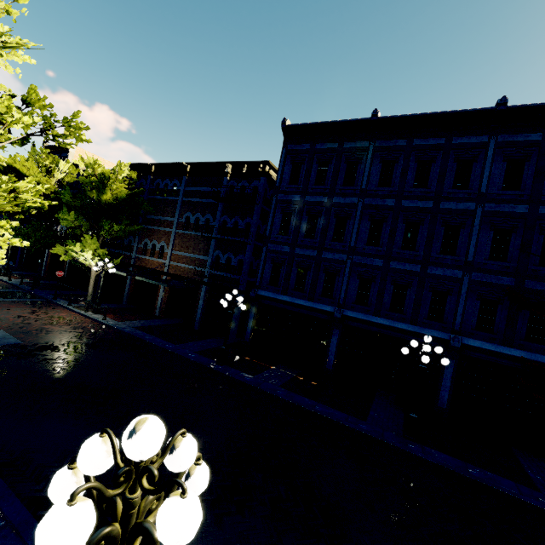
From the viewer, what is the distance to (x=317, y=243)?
1497cm

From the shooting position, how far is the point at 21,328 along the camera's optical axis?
43.3ft

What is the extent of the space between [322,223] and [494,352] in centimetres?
931

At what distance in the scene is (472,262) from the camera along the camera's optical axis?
38.1 feet

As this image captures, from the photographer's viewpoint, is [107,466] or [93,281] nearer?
[107,466]

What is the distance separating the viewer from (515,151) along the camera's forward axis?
11.4 meters

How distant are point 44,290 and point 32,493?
2162cm

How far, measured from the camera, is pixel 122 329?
15.7 m

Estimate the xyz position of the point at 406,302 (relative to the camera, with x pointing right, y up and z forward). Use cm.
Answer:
(626, -141, 1273)

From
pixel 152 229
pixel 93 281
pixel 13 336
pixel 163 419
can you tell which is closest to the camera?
pixel 163 419

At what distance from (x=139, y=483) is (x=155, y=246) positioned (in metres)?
22.5

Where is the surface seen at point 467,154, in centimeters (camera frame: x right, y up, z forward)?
(874, 527, 1218)

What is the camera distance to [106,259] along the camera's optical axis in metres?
17.9

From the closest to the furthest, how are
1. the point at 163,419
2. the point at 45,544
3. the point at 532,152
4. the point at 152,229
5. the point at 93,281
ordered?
1. the point at 45,544
2. the point at 163,419
3. the point at 532,152
4. the point at 93,281
5. the point at 152,229

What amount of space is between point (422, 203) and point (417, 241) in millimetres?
1761

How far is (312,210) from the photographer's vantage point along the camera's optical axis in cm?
1519

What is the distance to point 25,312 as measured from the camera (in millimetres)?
15797

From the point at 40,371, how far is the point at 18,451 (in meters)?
4.38

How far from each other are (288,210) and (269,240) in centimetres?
205

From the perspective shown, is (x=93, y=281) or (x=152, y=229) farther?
(x=152, y=229)

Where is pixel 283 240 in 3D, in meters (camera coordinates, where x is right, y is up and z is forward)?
(0.62, 1.86, 15.91)

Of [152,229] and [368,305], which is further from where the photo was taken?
[152,229]

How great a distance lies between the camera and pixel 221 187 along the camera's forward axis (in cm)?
1770
